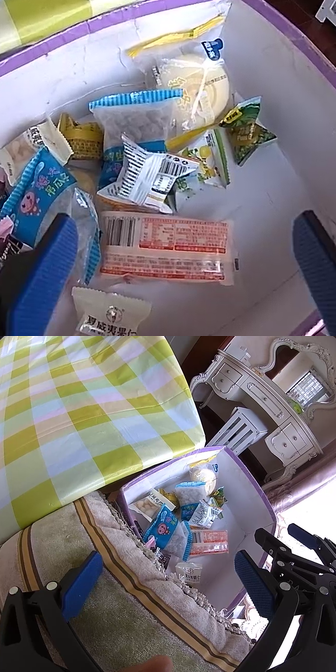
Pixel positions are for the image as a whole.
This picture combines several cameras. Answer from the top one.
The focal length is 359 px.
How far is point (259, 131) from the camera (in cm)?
34.4
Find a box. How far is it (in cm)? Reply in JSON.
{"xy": [328, 71], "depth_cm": 28.2}
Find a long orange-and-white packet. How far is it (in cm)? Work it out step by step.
Location: (168, 251)
Opposite edges: (102, 243), (231, 253)
Span in the image = sqrt((231 - 102)^2 + (253 - 243)^2) = 129 px
True span ≈ 9.9 cm
Depth = focal length * true span / span in the image = 359 * 9.9 / 129 = 27.6 cm
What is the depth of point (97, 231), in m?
0.255
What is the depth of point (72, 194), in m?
0.254
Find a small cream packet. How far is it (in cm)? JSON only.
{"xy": [101, 335], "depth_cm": 24.0}
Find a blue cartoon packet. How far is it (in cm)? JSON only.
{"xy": [37, 196], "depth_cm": 25.0}
